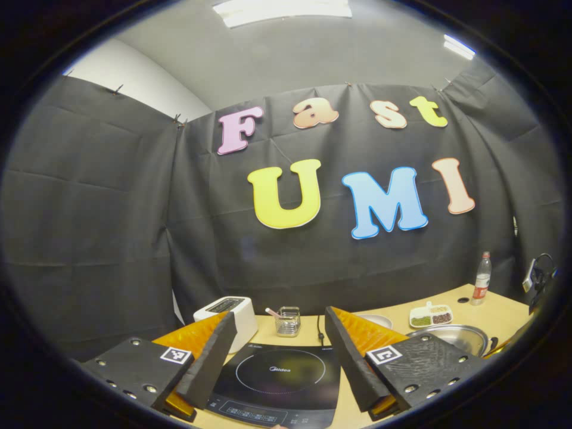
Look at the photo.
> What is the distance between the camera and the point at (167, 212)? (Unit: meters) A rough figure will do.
0.99
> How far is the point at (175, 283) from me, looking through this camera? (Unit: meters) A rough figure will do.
0.90
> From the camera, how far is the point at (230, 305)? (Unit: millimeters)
572
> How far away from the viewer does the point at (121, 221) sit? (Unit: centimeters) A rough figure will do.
68
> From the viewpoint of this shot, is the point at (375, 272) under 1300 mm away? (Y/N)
Y.
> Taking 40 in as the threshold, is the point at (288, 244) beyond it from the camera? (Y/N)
N.
